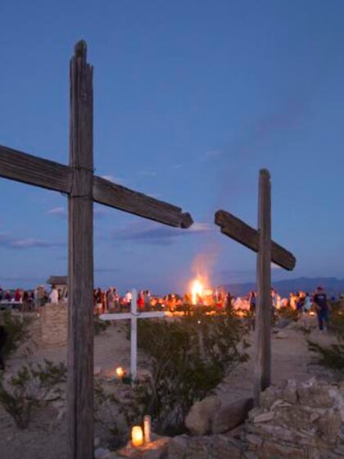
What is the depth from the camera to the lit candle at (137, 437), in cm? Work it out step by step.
Edges: (137, 425), (137, 446)
Real size across the line of sight: about 24.7 cm
Size in the image = 446 - 425 = 21 px
Focal length: about 460 px
Distance from the camera = focal length * real size / size in the image = 460 * 24.7 / 21 = 541.0 cm
